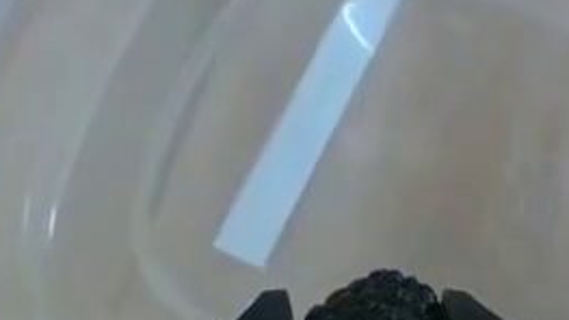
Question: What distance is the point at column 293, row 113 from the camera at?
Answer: The camera is 16 cm from the point at column 293, row 113.

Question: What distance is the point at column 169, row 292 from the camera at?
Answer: The camera is 15 cm from the point at column 169, row 292.

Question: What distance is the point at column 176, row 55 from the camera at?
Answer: The camera is 17 cm from the point at column 176, row 55.

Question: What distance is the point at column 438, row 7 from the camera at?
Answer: The camera is 17 cm from the point at column 438, row 7.

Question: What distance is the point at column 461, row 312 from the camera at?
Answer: The camera is 10 cm from the point at column 461, row 312.

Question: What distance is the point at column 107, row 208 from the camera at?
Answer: The camera is 16 cm from the point at column 107, row 208.

